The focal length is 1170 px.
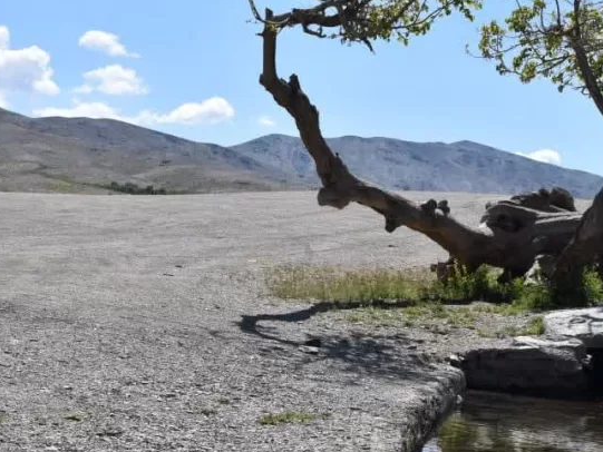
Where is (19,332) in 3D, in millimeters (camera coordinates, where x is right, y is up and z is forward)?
(-2985, -1126, 12271)

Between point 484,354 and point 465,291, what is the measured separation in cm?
500

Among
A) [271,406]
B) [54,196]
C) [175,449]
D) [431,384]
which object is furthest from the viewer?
[54,196]

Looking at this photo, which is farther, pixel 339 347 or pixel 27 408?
pixel 339 347

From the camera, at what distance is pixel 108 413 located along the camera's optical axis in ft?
28.3

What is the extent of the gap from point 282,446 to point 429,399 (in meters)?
2.95

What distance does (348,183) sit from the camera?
721 inches

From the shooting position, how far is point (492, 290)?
60.2ft

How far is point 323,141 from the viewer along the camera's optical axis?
18166mm

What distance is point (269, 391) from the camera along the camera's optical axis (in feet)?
33.4

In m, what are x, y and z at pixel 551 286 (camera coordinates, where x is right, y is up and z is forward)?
(3.76, -0.92, 17.60)

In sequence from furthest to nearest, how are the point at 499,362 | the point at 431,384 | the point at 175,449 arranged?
the point at 499,362, the point at 431,384, the point at 175,449

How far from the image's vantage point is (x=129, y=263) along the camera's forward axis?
21.4m

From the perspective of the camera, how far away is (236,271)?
21.2m

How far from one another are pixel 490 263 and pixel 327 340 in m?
6.45

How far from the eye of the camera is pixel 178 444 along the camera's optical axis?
25.6 feet

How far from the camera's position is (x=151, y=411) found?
8.85 metres

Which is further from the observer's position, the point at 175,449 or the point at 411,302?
the point at 411,302

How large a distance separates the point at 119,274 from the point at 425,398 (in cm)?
968

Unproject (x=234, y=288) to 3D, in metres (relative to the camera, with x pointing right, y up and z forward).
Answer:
(-1.07, -1.01, 18.65)

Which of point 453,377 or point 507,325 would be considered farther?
point 507,325

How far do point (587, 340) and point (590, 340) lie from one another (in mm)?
34

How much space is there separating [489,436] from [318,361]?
2.30 metres
